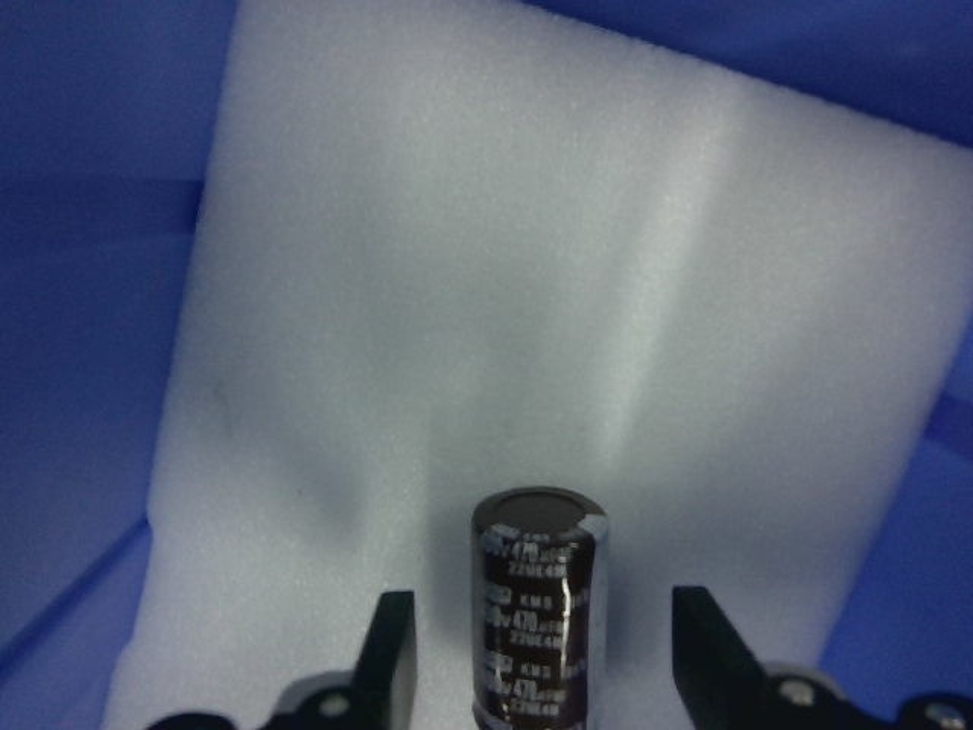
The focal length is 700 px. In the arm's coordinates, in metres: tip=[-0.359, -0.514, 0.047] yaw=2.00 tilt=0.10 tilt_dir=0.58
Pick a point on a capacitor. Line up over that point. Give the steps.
Capacitor: at (538, 536)
Spot straight below the gripper: (543, 624)
Error right in the picture ≈ -0.001 m
Error up in the picture ≈ 0.020 m
Picture right, in the arm's axes = (cos(yaw), sin(yaw)) = (cos(2.00), sin(2.00)) = (-0.416, 0.909)
Picture up, in the arm's axes = (-sin(yaw), cos(yaw)) = (-0.909, -0.416)
Move = error right * picture right + error up * picture up = -0.001 * (-0.416, 0.909) + 0.020 * (-0.909, -0.416) = (-0.018, -0.009) m
Goal = tip + move = (-0.359, -0.514) + (-0.018, -0.009) = (-0.377, -0.523) m
Length of the move = sqrt((-0.018)^2 + (-0.009)^2) = 0.02012 m
Lined up to begin with (within 0.02 m)? 0.02012 >= 0.02, so no
